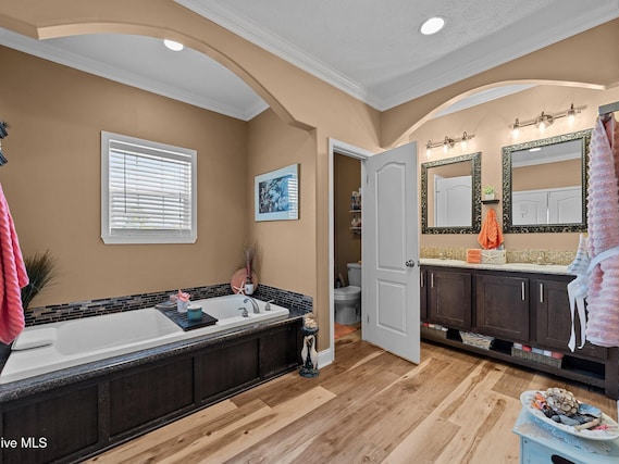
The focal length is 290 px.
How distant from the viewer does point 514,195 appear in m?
3.23

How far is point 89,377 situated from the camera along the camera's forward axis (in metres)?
1.58

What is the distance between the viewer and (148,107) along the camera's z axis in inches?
112

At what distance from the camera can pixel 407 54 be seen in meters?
2.55

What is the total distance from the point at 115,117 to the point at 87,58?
51 centimetres

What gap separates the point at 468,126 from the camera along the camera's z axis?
11.8 feet

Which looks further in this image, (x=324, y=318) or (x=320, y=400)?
(x=324, y=318)

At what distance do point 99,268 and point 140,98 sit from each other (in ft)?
5.65

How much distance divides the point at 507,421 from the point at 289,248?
2139 millimetres

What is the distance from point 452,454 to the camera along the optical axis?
1.69 m

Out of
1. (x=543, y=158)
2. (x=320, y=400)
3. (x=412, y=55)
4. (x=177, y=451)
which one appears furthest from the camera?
(x=543, y=158)

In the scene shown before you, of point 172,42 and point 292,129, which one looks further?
point 292,129

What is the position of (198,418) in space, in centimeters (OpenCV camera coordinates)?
(-77, 129, 194)

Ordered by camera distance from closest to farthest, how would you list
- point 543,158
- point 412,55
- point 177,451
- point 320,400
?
point 177,451, point 320,400, point 412,55, point 543,158

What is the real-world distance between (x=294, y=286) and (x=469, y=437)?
175 centimetres

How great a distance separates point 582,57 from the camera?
2.14 metres

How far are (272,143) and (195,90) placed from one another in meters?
0.99

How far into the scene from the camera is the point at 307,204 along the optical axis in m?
2.80

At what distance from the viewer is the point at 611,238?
2.76 ft

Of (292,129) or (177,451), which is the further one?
(292,129)

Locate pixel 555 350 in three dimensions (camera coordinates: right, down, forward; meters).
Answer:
(2.05, 0.99, 2.51)

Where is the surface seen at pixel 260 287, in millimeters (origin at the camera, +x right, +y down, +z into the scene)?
(-591, 658, 3379)

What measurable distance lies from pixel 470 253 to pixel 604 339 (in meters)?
2.66
